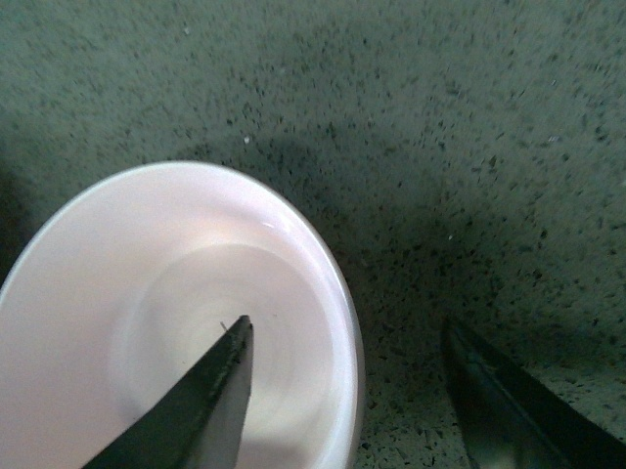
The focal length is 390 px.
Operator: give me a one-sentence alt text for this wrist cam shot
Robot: A white, round, open-topped dish sits on a dark speckled surface, seen from above.
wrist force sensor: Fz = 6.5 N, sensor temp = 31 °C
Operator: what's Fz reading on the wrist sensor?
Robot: Fz is reading 6.5 N.
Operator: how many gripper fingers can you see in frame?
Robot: two
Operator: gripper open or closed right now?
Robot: open
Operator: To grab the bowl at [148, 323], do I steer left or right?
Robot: left
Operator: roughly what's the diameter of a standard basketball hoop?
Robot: about 46 cm (18 in)
